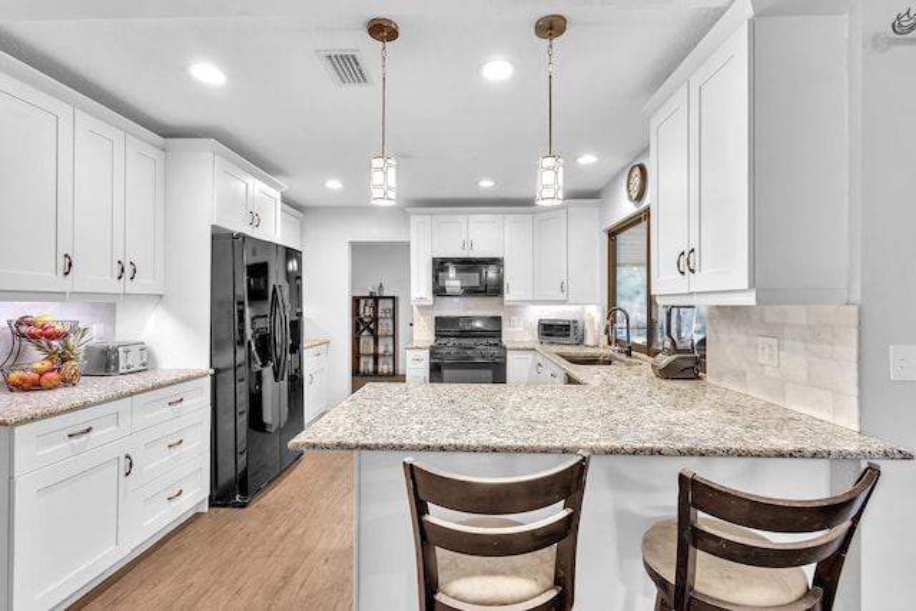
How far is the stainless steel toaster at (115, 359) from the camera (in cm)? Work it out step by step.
Edges: (81, 359), (148, 357)
True span ≈ 37.5 cm
Span in the image = √((148 − 81)² + (359 − 357)²) = 67 px
Focal length ≈ 460 px
Distance from the camera = focal length × true span ÷ span in the image = 460 × 37.5 ÷ 67 = 257.5 cm
